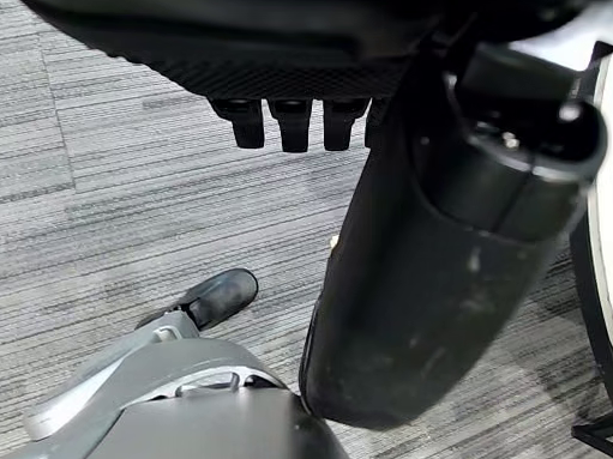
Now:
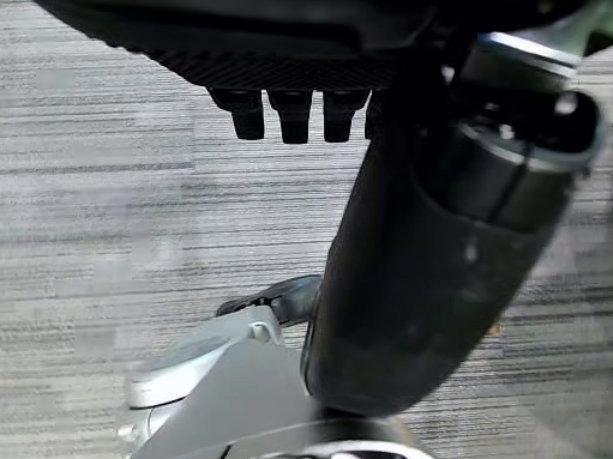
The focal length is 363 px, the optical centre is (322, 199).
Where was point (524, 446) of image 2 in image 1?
hidden
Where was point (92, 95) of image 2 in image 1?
out of view
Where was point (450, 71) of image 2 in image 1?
on the gripper
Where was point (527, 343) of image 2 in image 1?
hidden
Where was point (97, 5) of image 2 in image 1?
on the gripper
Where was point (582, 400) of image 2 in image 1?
hidden
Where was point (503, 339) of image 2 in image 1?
hidden
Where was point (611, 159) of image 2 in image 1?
hidden
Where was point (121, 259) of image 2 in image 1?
[12, 302]
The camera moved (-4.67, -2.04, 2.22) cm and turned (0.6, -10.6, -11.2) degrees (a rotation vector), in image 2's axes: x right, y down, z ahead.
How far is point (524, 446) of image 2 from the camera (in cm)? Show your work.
In image 1: hidden, so can't triangulate
Estimated depth ≈ 57.6 cm
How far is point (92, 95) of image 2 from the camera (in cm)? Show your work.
In image 1: out of view, so can't triangulate
Estimated depth ≈ 58.9 cm
